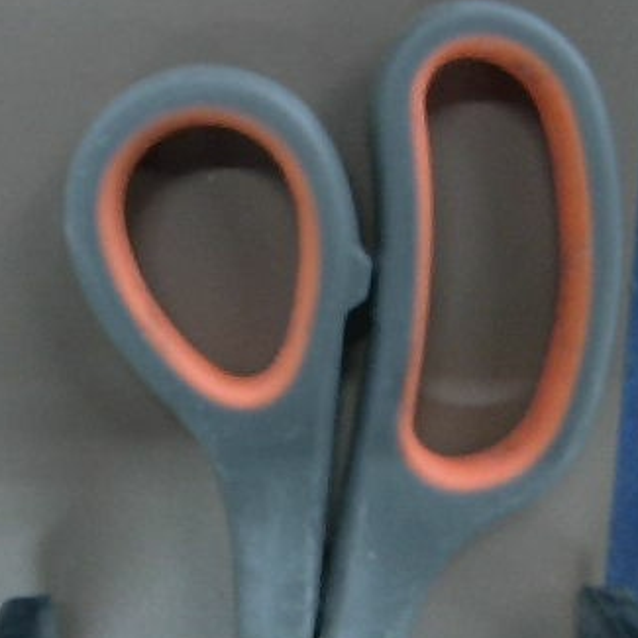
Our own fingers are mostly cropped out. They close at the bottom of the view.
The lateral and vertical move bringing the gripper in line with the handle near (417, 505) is one centimetre right and three centimetres up.
